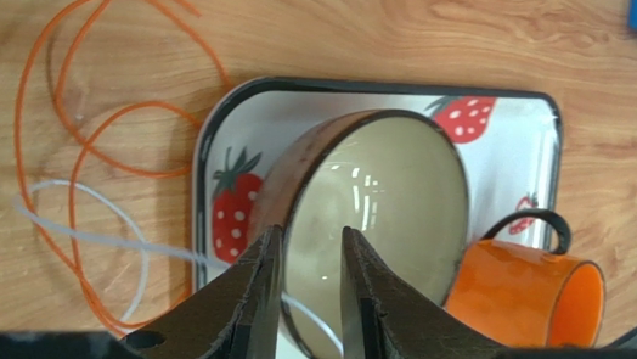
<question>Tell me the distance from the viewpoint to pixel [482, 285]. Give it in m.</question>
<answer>Somewhere near 0.385 metres.</answer>
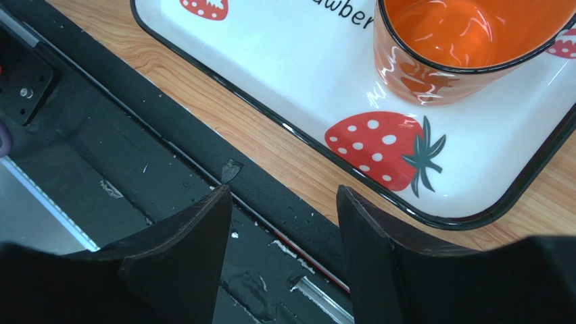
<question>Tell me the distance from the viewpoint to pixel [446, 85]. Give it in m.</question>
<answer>Somewhere near 0.153 metres.</answer>
